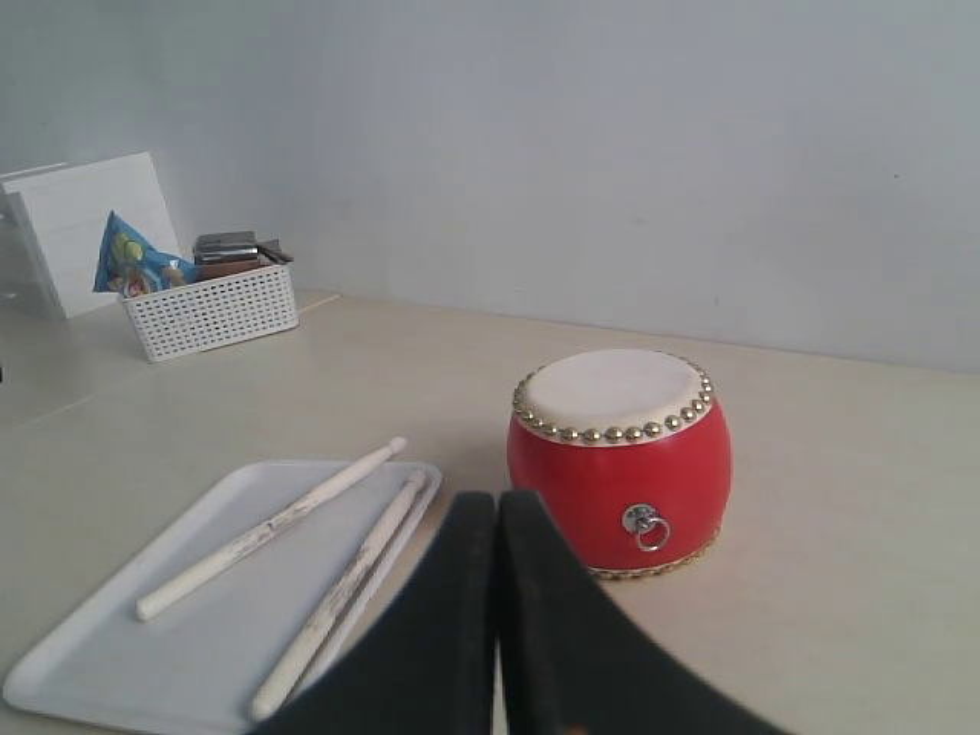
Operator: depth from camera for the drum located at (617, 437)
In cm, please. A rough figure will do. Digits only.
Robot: 41
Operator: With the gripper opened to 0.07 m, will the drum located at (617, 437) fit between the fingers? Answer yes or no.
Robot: No
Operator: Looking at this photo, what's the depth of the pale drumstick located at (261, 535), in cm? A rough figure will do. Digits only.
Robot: 54
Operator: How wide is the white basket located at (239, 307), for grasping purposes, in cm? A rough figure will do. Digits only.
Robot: 9
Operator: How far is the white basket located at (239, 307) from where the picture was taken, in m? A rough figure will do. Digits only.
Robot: 1.00
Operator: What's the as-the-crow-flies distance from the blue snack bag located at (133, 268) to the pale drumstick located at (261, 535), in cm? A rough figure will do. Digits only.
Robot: 57
